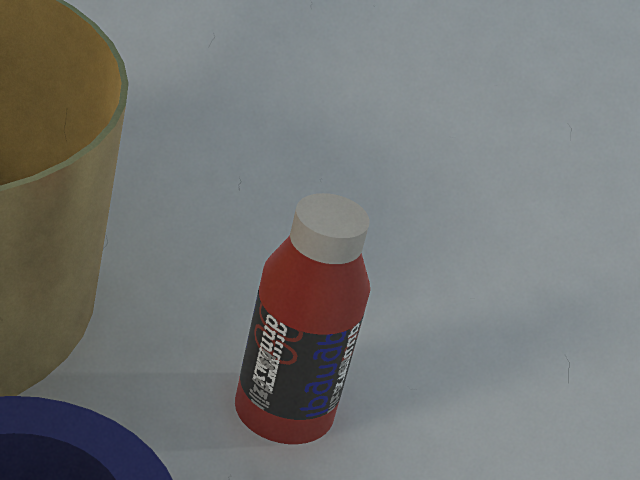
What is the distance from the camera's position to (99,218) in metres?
0.554

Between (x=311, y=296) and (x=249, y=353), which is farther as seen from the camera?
(x=249, y=353)

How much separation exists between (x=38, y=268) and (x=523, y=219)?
0.322m

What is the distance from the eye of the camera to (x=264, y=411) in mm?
560

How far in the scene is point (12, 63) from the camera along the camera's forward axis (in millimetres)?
635

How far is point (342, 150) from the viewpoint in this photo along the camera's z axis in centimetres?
76.8

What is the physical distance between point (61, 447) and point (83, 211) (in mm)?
101

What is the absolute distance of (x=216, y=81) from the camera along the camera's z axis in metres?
0.803

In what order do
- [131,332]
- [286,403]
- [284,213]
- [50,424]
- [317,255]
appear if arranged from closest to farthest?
1. [50,424]
2. [317,255]
3. [286,403]
4. [131,332]
5. [284,213]

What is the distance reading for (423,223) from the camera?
724mm

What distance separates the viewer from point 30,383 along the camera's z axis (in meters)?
0.563

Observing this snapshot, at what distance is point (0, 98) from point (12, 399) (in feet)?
0.684

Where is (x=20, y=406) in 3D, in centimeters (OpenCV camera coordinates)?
(-11.1, 6.2, 48.8)

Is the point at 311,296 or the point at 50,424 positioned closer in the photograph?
the point at 50,424

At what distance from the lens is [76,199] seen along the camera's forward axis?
0.520 metres

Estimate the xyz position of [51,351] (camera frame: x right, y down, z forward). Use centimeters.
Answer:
(-11.6, 4.8, 56.4)

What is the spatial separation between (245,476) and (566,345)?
19.8 centimetres

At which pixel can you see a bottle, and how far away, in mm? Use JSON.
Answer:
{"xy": [305, 323], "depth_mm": 528}
